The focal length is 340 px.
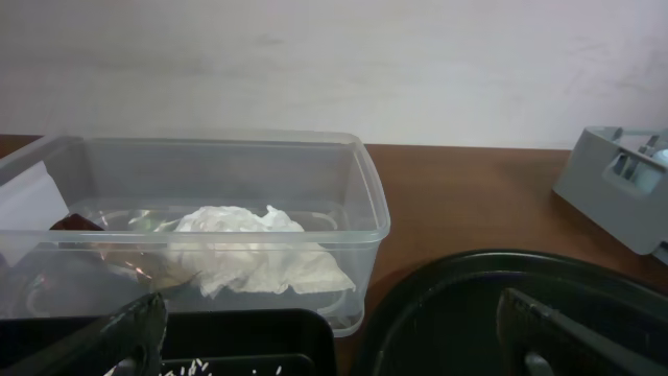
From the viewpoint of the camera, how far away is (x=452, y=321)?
0.981 ft

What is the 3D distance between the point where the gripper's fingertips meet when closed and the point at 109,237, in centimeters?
18.3

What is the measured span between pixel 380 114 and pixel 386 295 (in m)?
0.385

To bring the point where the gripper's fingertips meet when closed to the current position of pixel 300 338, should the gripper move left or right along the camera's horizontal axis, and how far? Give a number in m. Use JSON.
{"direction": "left", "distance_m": 0.025}

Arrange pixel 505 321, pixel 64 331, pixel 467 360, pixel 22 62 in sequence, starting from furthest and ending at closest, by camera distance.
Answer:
pixel 22 62 > pixel 467 360 > pixel 64 331 > pixel 505 321

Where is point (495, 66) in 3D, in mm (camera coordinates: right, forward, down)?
(279, 585, -213)

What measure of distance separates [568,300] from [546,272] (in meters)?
0.033

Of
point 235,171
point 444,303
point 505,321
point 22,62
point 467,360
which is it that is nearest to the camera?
point 505,321

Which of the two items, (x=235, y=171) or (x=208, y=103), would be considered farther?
(x=208, y=103)

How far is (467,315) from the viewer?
30.4cm

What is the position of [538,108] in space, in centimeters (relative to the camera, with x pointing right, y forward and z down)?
(38.1, 63.1, -15.1)

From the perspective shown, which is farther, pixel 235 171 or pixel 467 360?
pixel 235 171

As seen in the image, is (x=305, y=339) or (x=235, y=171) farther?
(x=235, y=171)

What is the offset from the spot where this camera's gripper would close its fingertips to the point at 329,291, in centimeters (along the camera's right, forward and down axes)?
(-0.4, 20.9, 5.9)

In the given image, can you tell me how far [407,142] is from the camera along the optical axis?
2.113 feet

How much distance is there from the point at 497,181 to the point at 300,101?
35.4 centimetres

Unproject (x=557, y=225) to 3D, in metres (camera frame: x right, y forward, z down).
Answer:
(0.297, 0.447, 0.048)

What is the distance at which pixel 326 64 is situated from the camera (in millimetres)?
560

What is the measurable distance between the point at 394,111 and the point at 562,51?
0.306 meters

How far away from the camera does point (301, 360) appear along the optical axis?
25.8 cm

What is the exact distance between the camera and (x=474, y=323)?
0.298 metres

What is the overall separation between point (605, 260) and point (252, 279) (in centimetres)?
40.0

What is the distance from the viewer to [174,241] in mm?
217

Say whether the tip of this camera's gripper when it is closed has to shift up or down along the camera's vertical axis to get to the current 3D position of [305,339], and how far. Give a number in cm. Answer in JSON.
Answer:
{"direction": "down", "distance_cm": 8.1}

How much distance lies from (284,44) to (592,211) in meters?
0.513

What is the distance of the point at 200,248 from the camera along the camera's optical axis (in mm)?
223

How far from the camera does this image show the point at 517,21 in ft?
1.808
